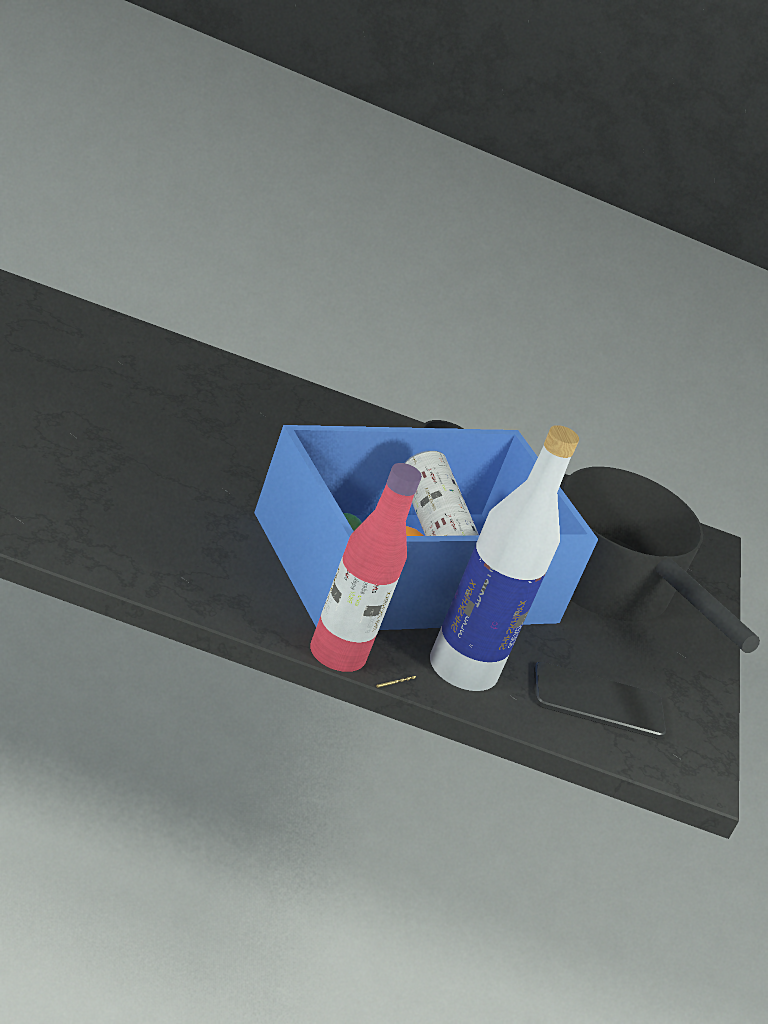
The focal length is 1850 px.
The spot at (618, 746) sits 6 ft from the camera.
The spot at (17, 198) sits 14 ft from the camera.
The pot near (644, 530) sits 7 ft from the camera.
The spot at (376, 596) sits 6 ft from the camera.
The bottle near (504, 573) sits 6 ft from the camera.
